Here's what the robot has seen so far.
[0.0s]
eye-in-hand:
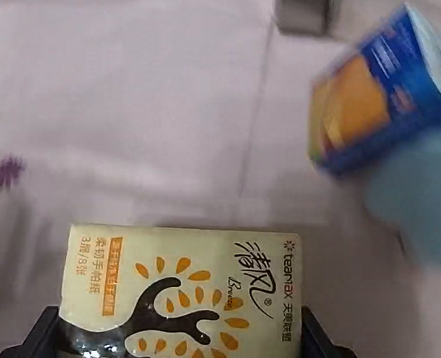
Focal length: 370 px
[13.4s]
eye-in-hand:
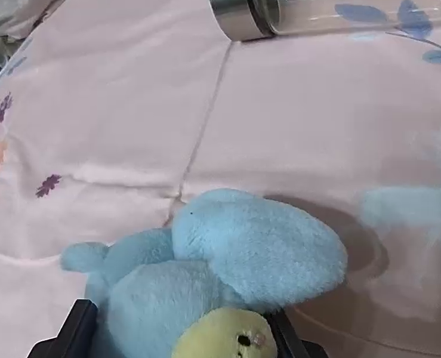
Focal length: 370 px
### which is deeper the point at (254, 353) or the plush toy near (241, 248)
plush toy near (241, 248)

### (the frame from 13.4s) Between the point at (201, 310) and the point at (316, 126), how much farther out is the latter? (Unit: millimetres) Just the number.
85

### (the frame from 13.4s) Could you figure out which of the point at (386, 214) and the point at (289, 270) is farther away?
point at (386, 214)

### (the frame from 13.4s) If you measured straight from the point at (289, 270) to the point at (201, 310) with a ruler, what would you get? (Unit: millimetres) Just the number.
30

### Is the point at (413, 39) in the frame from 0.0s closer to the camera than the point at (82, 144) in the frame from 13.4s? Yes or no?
Yes.

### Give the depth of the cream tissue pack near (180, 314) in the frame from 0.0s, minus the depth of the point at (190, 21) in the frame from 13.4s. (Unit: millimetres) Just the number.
-191

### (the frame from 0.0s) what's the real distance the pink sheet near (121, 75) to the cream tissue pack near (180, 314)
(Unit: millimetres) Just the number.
141

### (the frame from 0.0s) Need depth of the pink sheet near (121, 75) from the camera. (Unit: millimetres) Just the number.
190

